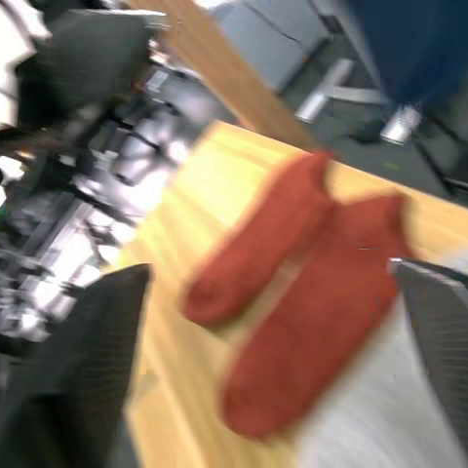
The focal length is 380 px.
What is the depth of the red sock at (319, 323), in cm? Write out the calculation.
Real size ~ 19.9 cm
Edge pixels: (248, 435), (401, 196)
Size in the image = sqrt((401 - 248)**2 + (435 - 196)**2) = 284 px
Depth = focal length * real size / size in the image = 380 * 19.9 / 284 = 26.6 cm
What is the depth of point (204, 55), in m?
0.391
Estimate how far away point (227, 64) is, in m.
0.403
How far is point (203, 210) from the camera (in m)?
0.432
